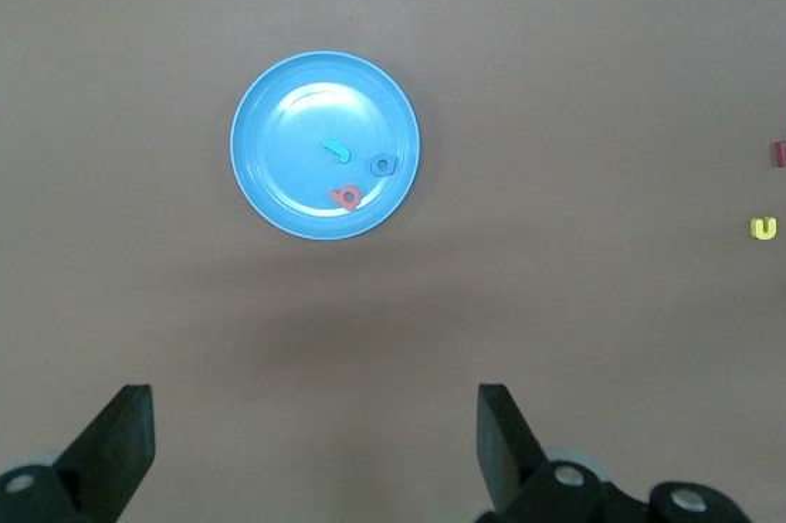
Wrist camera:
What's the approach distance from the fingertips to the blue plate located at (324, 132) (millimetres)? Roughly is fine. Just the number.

438

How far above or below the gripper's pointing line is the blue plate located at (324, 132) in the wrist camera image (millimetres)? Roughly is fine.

up by 85

